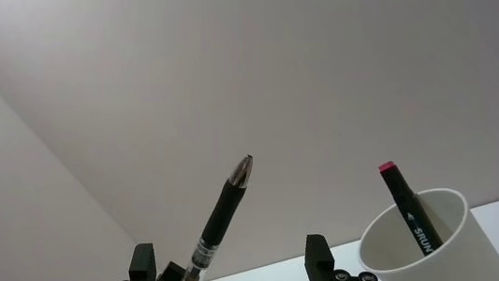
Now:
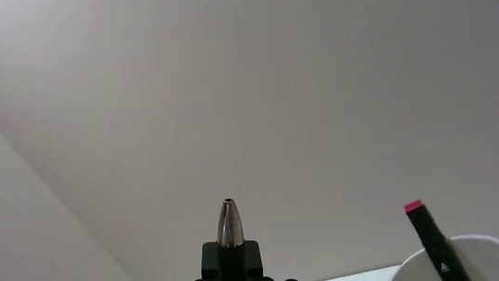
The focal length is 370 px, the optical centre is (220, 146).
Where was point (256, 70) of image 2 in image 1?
[254, 56]
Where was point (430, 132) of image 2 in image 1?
[409, 106]
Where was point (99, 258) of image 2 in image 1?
[117, 237]
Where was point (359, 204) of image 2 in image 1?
[351, 175]
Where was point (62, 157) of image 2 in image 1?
[80, 144]
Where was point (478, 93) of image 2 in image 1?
[448, 69]
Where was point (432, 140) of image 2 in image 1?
[411, 113]
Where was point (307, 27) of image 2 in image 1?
[297, 15]
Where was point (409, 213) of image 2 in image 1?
[383, 172]
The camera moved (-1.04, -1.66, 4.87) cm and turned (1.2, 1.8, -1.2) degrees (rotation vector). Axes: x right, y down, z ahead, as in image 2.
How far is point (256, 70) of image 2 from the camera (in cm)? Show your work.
Same point in image 1: (254, 56)
Lens distortion: small
With the camera's turn undone = (254, 56) rotated by (-1.2, -1.8, 1.2) degrees = (244, 65)
Parallax in x = 244 − 256 = -12 px
Pixels from centre = 244 − 220 = 24 px
Depth = (focal length × move right − pixels from centre × move ahead) ÷ parallax = (370 × (-1.04) − 24 × 4.87) ÷ (-12) = (-384.8 − 116.88) ÷ (-12) = -501.68 ÷ (-12) = 41.8 cm
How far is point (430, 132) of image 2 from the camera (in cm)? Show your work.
Same point in image 1: (409, 106)
Lens distortion: small
With the camera's turn undone = (409, 106) rotated by (-1.2, -1.8, 1.2) degrees = (395, 118)
Parallax in x = 395 − 430 = -35 px
Pixels from centre = 395 − 220 = 175 px
Depth = (focal length × move right − pixels from centre × move ahead) ÷ parallax = (370 × (-1.04) − 175 × 4.87) ÷ (-35) = (-384.8 − 852.25) ÷ (-35) = -1237.05 ÷ (-35) = 35.3 cm
